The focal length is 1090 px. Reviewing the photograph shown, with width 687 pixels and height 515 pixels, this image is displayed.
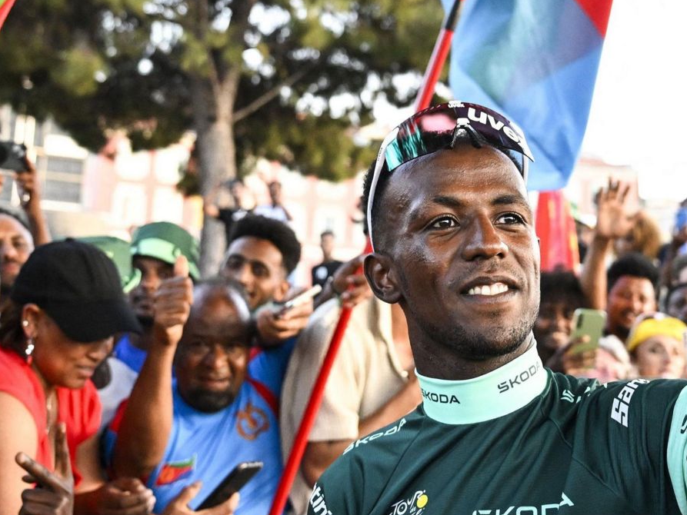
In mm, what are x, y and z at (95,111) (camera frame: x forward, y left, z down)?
(16888, 3802, -2248)

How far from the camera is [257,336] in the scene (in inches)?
169

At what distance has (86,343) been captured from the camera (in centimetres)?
363

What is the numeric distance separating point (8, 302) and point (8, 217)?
1378 millimetres

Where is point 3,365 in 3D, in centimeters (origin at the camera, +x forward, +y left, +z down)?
(348, 108, 34)

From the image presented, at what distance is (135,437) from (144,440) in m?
0.04

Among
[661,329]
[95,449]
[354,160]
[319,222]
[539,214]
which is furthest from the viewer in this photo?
[319,222]

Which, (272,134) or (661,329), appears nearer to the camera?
(661,329)

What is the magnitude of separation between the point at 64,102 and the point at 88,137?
1.02 meters

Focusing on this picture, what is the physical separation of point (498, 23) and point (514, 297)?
109 inches

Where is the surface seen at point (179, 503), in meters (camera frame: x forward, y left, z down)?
(3.06, 0.46, 0.69)

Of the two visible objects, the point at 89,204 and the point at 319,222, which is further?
the point at 319,222

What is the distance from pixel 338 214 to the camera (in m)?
60.6

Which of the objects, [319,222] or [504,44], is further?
[319,222]

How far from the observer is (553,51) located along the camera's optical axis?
14.3 feet

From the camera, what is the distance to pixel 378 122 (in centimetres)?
1965

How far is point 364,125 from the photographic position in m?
18.0

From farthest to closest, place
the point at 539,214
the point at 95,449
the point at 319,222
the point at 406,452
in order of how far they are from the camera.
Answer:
the point at 319,222, the point at 539,214, the point at 95,449, the point at 406,452

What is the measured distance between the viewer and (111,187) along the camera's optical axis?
49.9 m

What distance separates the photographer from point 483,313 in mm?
1916

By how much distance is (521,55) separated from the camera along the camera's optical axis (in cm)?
441

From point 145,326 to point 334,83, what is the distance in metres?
12.5

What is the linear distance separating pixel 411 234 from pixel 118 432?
7.01 ft
